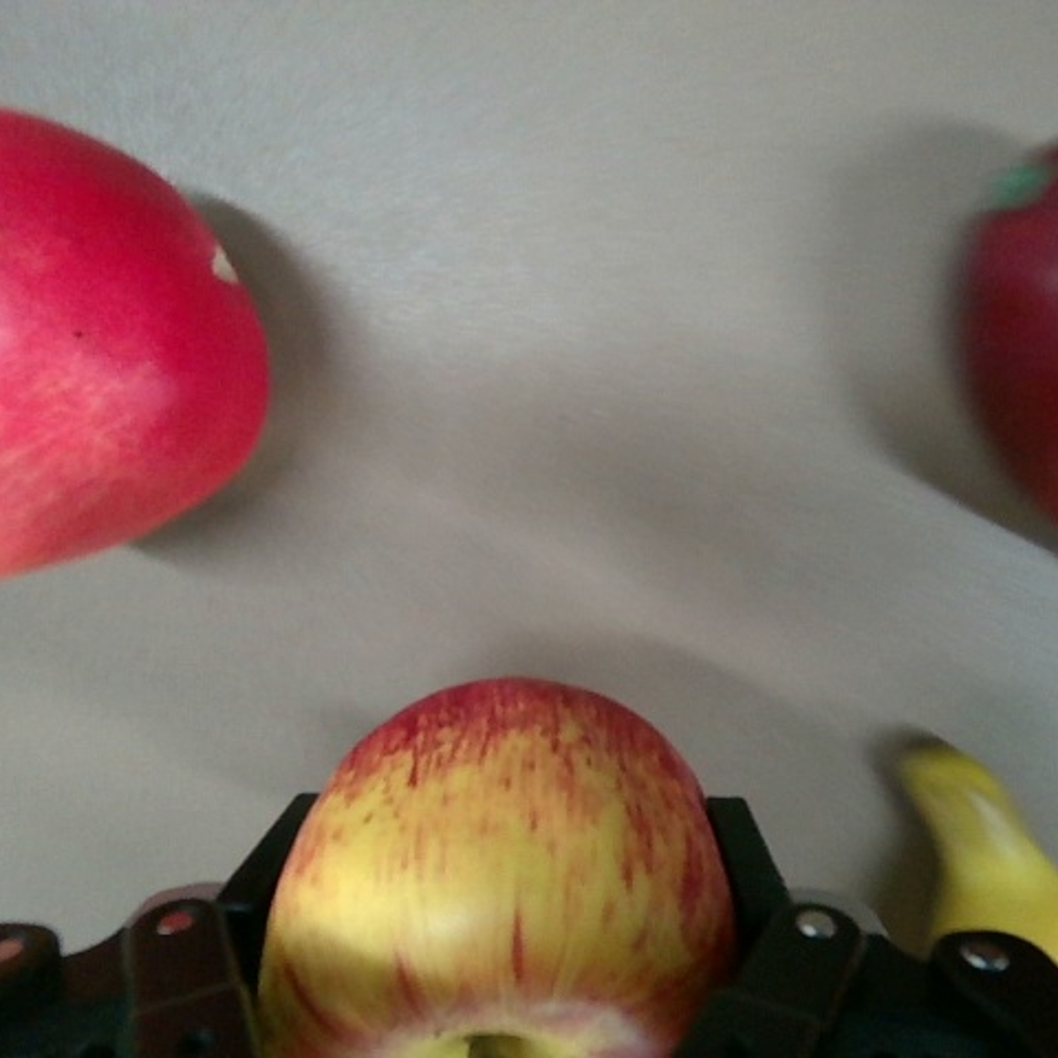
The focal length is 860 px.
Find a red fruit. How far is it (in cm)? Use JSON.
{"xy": [51, 340], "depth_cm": 12.1}
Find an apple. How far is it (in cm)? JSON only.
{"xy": [499, 849], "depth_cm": 10.5}
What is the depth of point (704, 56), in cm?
17.0
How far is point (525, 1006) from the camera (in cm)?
10.1
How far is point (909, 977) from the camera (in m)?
0.108
